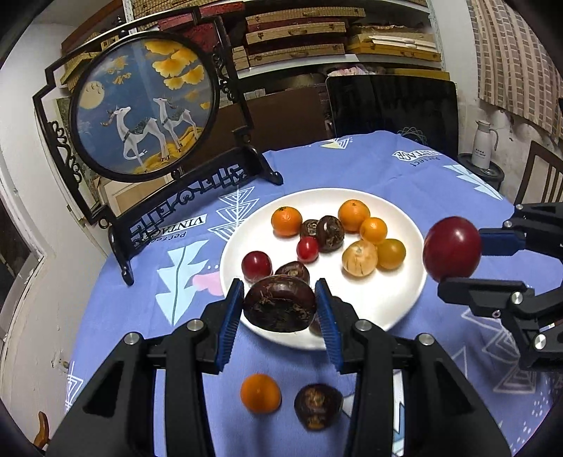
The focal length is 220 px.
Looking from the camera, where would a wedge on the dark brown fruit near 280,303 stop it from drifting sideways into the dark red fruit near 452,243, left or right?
Right
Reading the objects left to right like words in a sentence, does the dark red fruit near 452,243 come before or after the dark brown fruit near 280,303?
After
